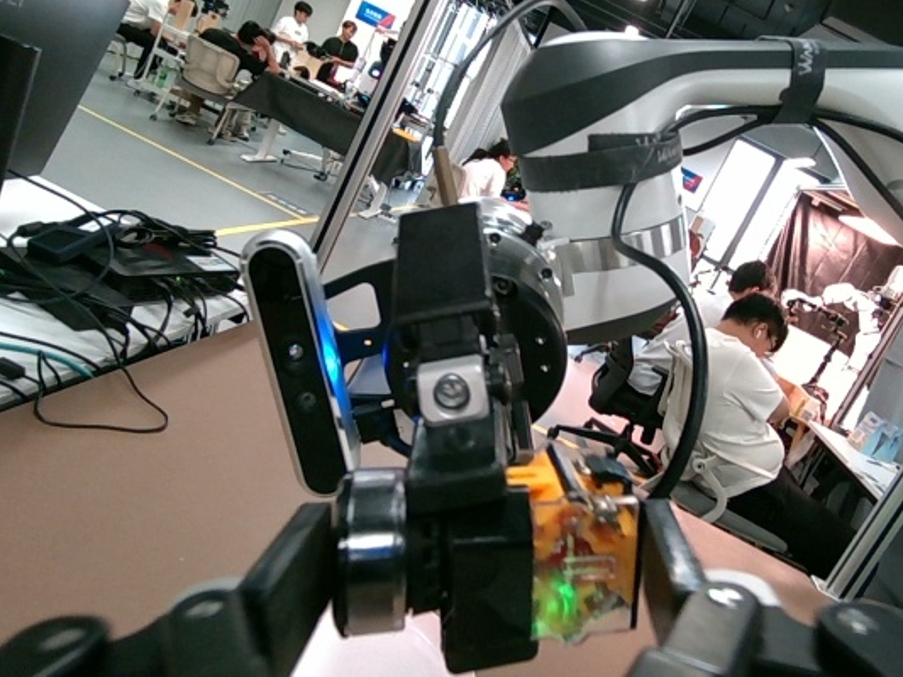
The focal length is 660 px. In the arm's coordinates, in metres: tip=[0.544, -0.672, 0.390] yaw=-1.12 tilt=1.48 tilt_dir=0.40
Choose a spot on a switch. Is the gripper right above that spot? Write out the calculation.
Switch: pixel (585, 552)
Where the gripper would land: (490, 525)
Offset right in the picture ≈ 0.016 m
Offset up in the picture ≈ -0.022 m
Picture right, in the arm's axes = (cos(yaw), sin(yaw)) = (cos(-1.12), sin(-1.12)) = (0.436, -0.900)
Picture up, in the arm's axes = (-sin(yaw), cos(yaw)) = (0.900, 0.436)
Move = offset right · picture right + offset up · picture up = 0.016 · (0.436, -0.900) + (-0.022) · (0.900, 0.436) = (-0.013, -0.024) m
Goal = tip + move = (0.544, -0.672) + (-0.013, -0.024) = (0.531, -0.696) m
Length of the move = √((-0.013)² + (-0.024)²) = 0.027 m
Lined up (within 0.02 m)? 0.027 ≥ 0.02, so no
